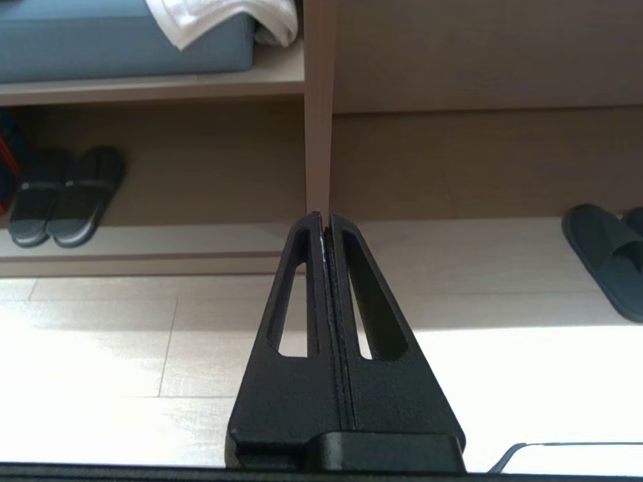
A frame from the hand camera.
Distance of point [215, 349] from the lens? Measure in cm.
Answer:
78.6 centimeters
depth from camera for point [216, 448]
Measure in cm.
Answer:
67.5 centimeters
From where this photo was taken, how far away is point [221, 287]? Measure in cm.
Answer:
86.8 centimeters
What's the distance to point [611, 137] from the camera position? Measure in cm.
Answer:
114.9 centimeters
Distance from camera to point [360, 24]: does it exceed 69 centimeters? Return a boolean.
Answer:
true
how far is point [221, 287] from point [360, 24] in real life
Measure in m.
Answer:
0.687 meters
